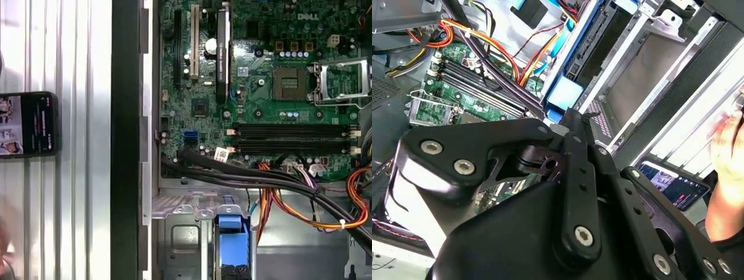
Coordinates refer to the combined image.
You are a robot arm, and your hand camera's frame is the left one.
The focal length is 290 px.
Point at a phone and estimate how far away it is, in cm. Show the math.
Position in the image: (22, 125)
Edge pixels: (20, 93), (22, 156)
Apparent span = √((22 − 20)² + (156 − 93)²) = 63 px
Physical span ≈ 7.9 cm
Depth = focal length × physical span / apparent span = 290 × 7.9 / 63 = 36.4 cm
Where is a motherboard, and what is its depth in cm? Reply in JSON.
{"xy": [277, 105], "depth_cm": 35.5}
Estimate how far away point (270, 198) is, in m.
0.298
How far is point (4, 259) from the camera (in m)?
0.364
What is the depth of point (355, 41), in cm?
35.5
